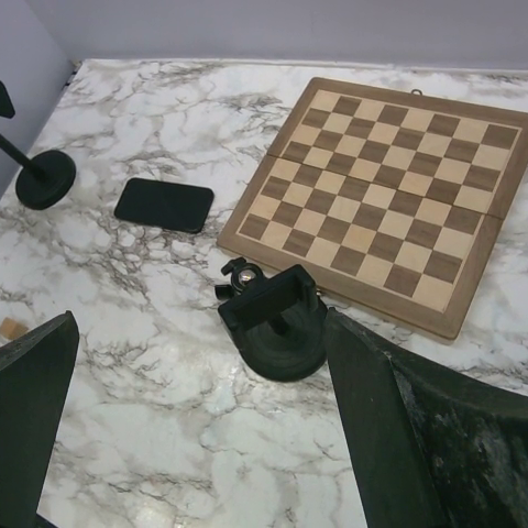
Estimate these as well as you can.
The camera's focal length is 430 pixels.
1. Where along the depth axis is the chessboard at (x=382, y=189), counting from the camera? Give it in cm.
approximately 50.7 centimetres
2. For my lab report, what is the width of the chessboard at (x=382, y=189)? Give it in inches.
approximately 11.3 inches
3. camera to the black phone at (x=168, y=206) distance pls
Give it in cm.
approximately 62.2 centimetres
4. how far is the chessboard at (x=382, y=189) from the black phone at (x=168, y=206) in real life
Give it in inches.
approximately 11.3 inches
